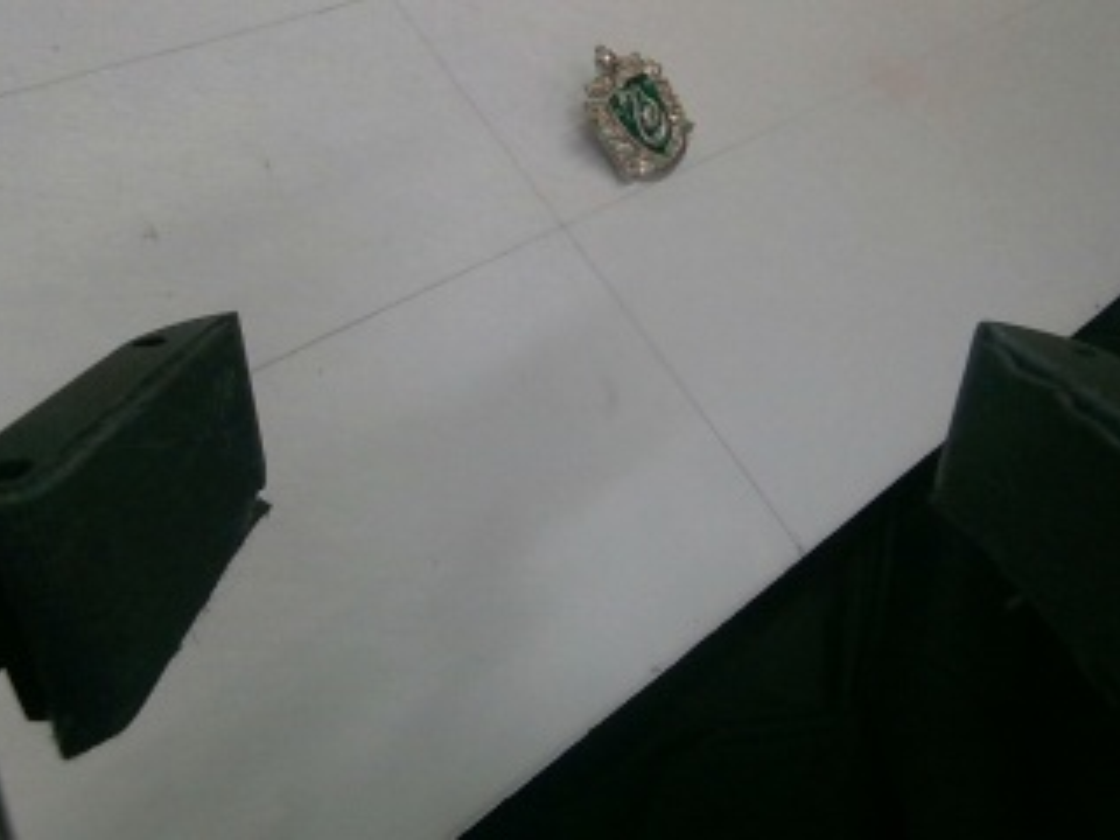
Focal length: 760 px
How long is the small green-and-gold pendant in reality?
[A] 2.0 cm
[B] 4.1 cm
[B] 4.1 cm
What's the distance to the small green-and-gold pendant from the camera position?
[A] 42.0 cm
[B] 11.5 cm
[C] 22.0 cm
[C] 22.0 cm
